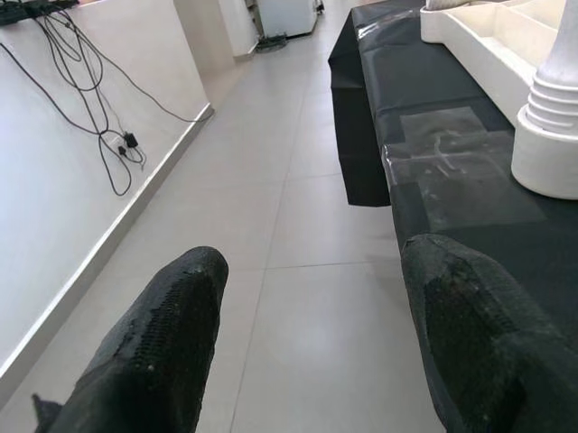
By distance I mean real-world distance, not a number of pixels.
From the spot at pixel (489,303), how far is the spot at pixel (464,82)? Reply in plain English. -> distance from the spot at pixel (489,303) to the spot at pixel (464,82) is roughly 14.7 inches
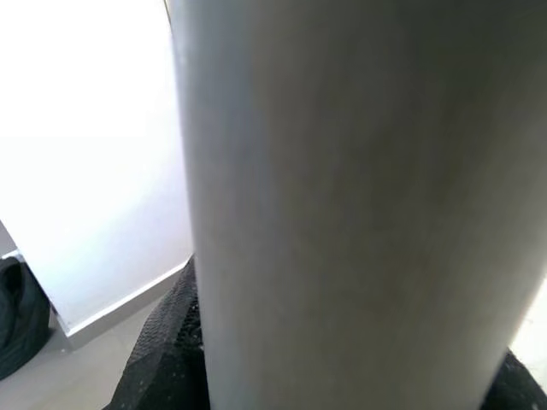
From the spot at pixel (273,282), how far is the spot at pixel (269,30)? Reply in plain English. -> distance from the spot at pixel (273,282) to the spot at pixel (269,30) is roughly 1.2 inches
